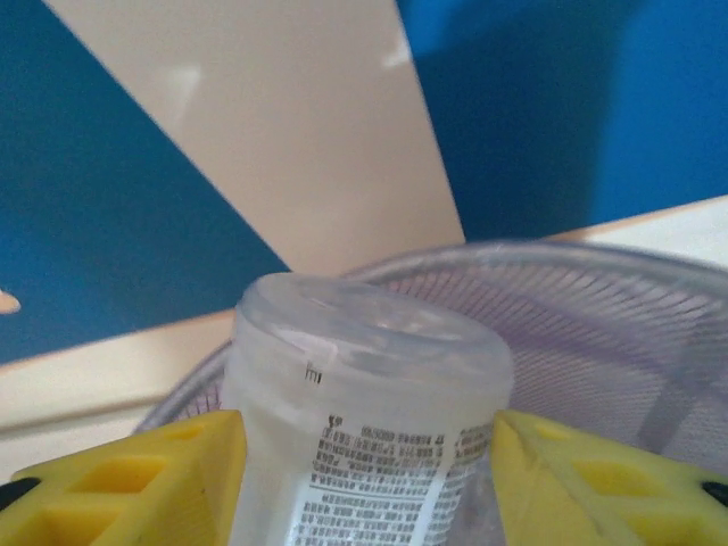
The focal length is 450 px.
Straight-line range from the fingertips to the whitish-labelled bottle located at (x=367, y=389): 0.5 in.
